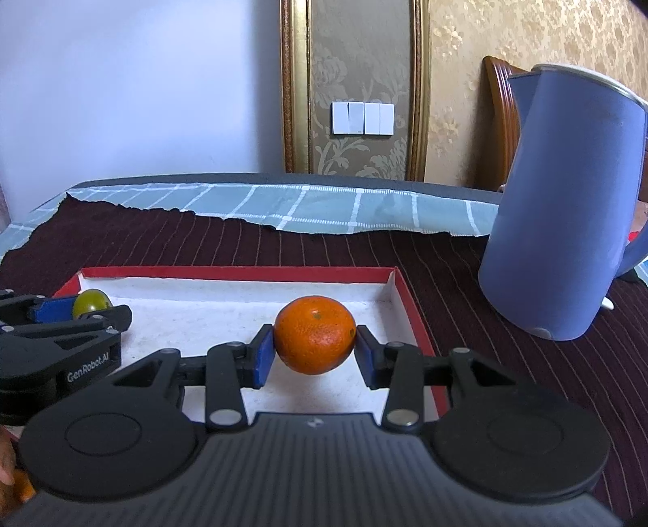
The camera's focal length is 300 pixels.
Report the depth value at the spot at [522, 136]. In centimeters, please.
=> 20.1 cm
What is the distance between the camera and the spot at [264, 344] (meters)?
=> 0.109 m
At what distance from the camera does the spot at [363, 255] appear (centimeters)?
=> 32.1 cm
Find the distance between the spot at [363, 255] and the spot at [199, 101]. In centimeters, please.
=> 73.7 cm
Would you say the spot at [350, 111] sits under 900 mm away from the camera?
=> yes
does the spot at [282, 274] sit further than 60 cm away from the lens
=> no
